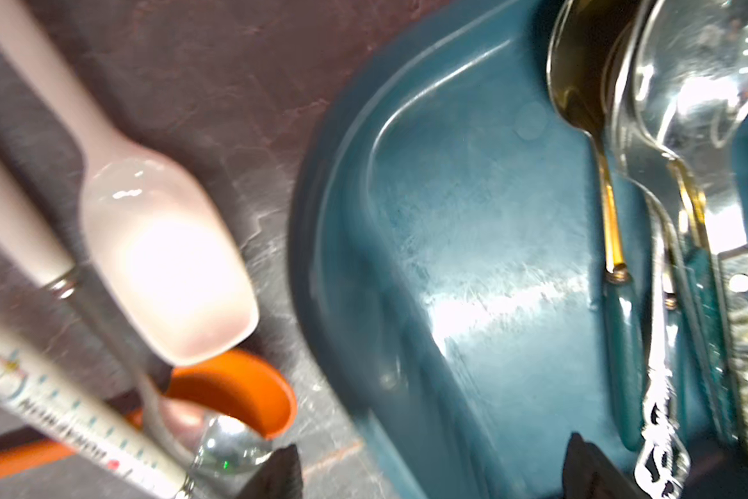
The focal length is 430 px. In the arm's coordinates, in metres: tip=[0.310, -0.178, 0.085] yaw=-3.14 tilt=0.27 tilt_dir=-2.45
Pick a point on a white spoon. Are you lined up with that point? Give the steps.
White spoon: at (171, 273)
Where the gripper would land: (397, 313)
Error right in the image ≈ -0.068 m
Error up in the image ≈ 0.024 m
Image right, in the arm's axes = (cos(yaw), sin(yaw)) = (cos(-3.14), sin(-3.14)) = (-1.000, -0.002)
Image up, in the arm's axes = (-sin(yaw), cos(yaw)) = (0.002, -1.000)
Move = error right × image right + error up × image up = -0.068 × (-1.000, -0.002) + 0.024 × (0.002, -1.000) = (0.068, -0.024) m
Goal = tip + move = (0.310, -0.178) + (0.068, -0.024) = (0.378, -0.202) m
Distance to move = √(0.068² + (-0.024)²) = 0.072 m
Lined up (within 0.02 m)? 0.072 ≥ 0.02, so no
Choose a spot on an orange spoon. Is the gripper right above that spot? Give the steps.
Orange spoon: at (239, 394)
Where the gripper would land: (397, 313)
Error right in the image ≈ -0.055 m
Error up in the image ≈ -0.020 m
Image right, in the arm's axes = (cos(yaw), sin(yaw)) = (cos(-3.14), sin(-3.14)) = (-1.000, -0.002)
Image up, in the arm's axes = (-sin(yaw), cos(yaw)) = (0.002, -1.000)
Move = error right × image right + error up × image up = -0.055 × (-1.000, -0.002) + (-0.020) × (0.002, -1.000) = (0.055, 0.020) m
Goal = tip + move = (0.310, -0.178) + (0.055, 0.020) = (0.365, -0.158) m
Distance to move = √(0.055² + 0.020²) = 0.059 m
Lined up (within 0.02 m)? 0.059 ≥ 0.02, so no
